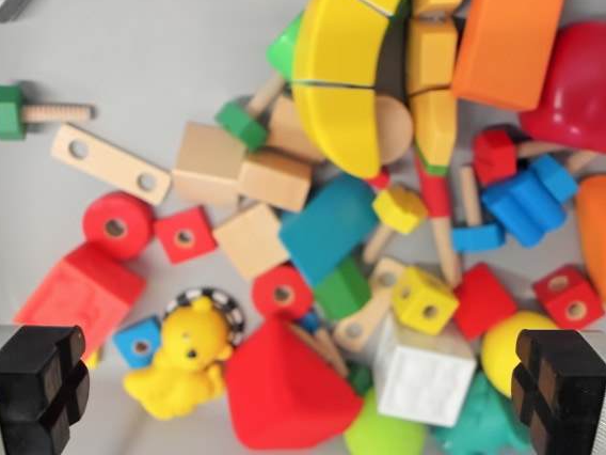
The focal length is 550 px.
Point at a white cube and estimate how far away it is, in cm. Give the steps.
Pixel: (421, 370)
Edges: (413, 420), (430, 336)
Apparent span = √((430 - 413)² + (420 - 336)²) = 86 px
Actual span ≈ 5.9 cm
Depth = focal length · actual span / apparent span = 550 · 5.9 / 86 = 37.7 cm
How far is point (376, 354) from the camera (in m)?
0.42
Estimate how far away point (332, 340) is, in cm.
42.3
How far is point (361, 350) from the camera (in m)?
0.43
